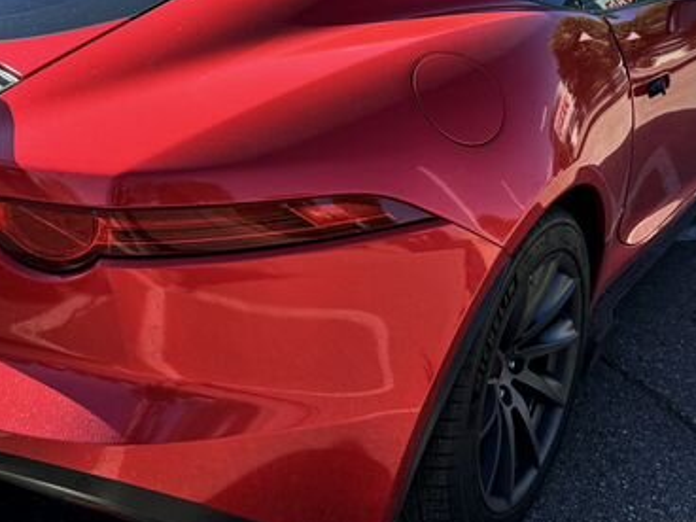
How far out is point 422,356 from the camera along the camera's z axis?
187 cm

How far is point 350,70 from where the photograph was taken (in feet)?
5.98

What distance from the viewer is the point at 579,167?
7.46 ft

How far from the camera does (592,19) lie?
2.51 m

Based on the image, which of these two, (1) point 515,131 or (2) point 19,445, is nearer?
(2) point 19,445

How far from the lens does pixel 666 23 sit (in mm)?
2917

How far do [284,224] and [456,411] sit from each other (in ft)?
1.96

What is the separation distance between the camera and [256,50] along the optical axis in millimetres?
1874

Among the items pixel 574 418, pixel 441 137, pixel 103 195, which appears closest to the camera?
pixel 103 195

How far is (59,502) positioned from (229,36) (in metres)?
0.89

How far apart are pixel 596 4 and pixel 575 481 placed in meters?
1.23

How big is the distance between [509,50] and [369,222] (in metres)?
0.60

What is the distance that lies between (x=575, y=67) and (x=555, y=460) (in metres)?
0.98

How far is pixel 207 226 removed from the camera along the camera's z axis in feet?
5.28

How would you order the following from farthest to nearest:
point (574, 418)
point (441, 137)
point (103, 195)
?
1. point (574, 418)
2. point (441, 137)
3. point (103, 195)

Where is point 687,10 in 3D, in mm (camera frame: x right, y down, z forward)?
(1036, -765, 3108)

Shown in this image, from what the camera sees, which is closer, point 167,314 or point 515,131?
point 167,314

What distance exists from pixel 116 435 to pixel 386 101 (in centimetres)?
72

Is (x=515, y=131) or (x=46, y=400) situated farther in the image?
(x=515, y=131)

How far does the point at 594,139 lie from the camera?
2.36m

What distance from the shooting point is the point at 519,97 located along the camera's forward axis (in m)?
2.06

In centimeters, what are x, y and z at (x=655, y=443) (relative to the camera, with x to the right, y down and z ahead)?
(82, 49, 280)

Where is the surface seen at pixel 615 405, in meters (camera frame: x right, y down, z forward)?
(0.76, 0.41, 2.97)
